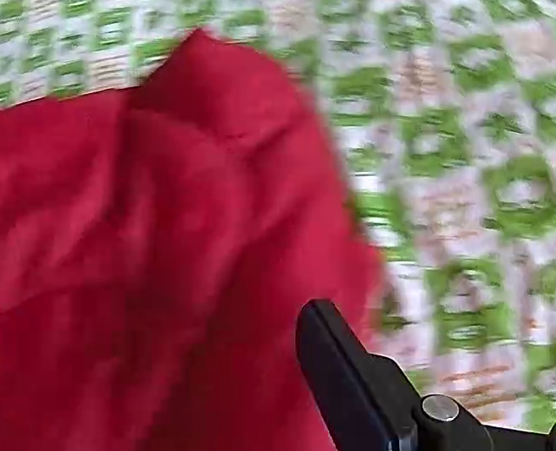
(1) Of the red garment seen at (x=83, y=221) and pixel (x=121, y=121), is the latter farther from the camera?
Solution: Yes
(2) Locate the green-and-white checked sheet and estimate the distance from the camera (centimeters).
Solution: (x=548, y=136), 25.6 cm
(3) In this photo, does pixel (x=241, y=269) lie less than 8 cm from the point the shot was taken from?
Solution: No
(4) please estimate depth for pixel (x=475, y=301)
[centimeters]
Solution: 23.0 cm
